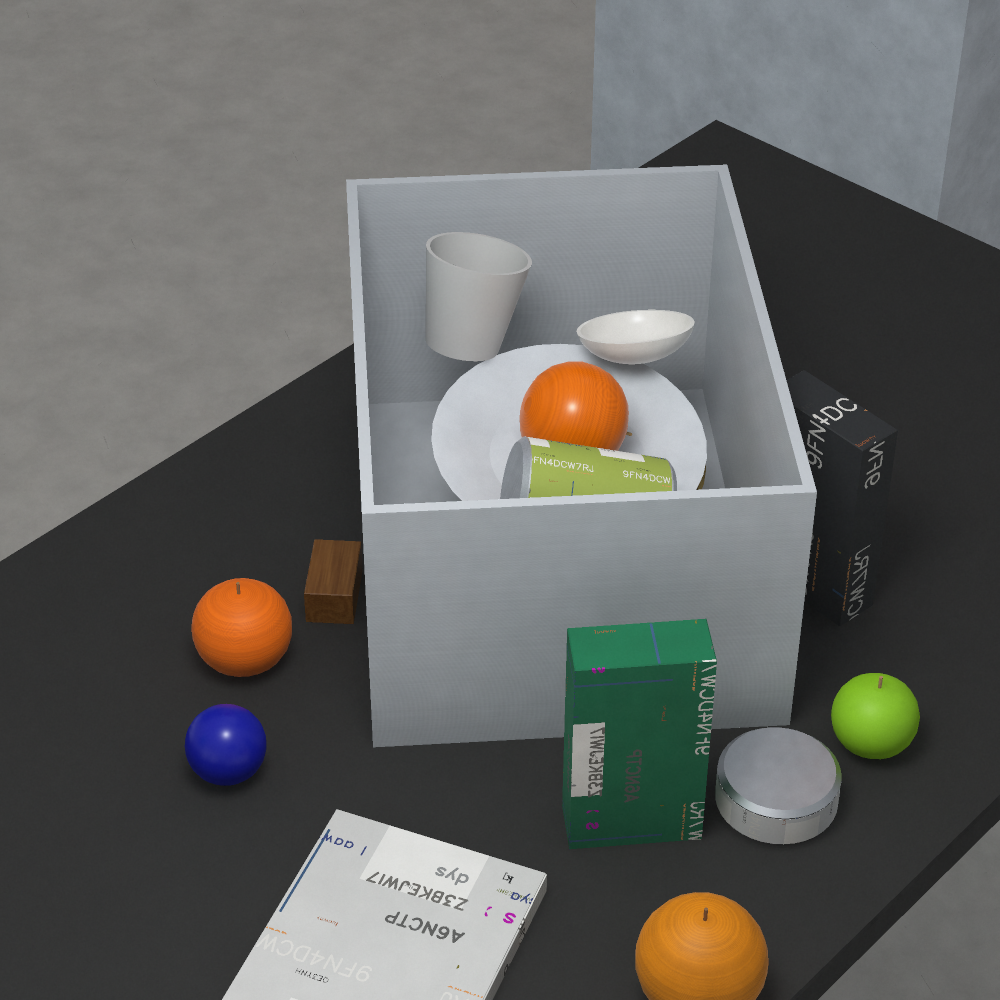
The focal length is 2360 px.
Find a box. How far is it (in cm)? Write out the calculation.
Pixel: (637, 732)
Edge pixels: (564, 731), (710, 736)
Size in pixels = √((710 − 564)² + (736 − 731)²) = 146 px
Physical size ≈ 9.6 cm
Depth = focal length × physical size ÷ size in pixels = 2360 × 9.6 ÷ 146 = 155.2 cm
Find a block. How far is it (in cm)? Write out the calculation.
Pixel: (333, 581)
Edge pixels: (326, 622), (339, 541)
Size in pixels = √((339 − 326)² + (622 − 541)²) = 82 px
Physical size ≈ 6.6 cm
Depth = focal length × physical size ÷ size in pixels = 2360 × 6.6 ÷ 82 = 190.0 cm
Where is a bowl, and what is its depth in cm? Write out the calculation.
Pixel: (636, 335)
Edge pixels: (578, 337), (689, 337)
Size in pixels = 689 − 578 = 111 px
Physical size ≈ 8.4 cm
Depth = focal length × physical size ÷ size in pixels = 2360 × 8.4 ÷ 111 = 178.6 cm
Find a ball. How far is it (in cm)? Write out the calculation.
Pixel: (225, 744)
Edge pixels: (185, 745), (266, 745)
Size in pixels = 266 − 185 = 81 px
Physical size ≈ 5.6 cm
Depth = focal length × physical size ÷ size in pixels = 2360 × 5.6 ÷ 81 = 163.2 cm
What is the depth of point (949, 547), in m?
1.844
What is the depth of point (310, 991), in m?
1.494
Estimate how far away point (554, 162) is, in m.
3.614
